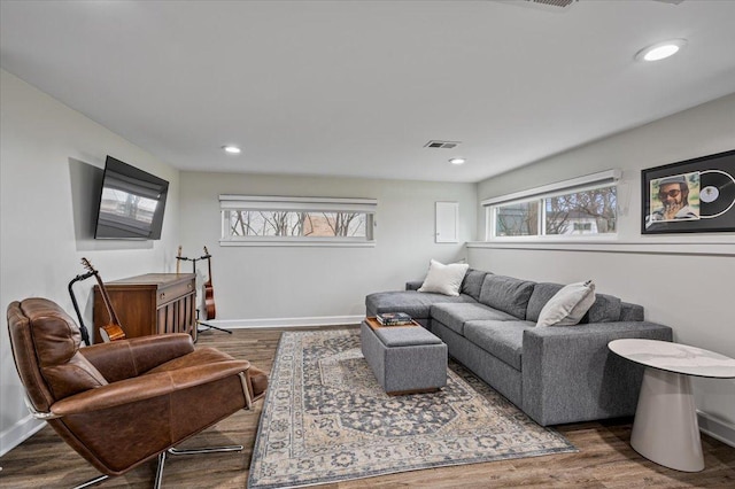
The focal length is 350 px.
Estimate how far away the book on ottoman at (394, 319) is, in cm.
325.8
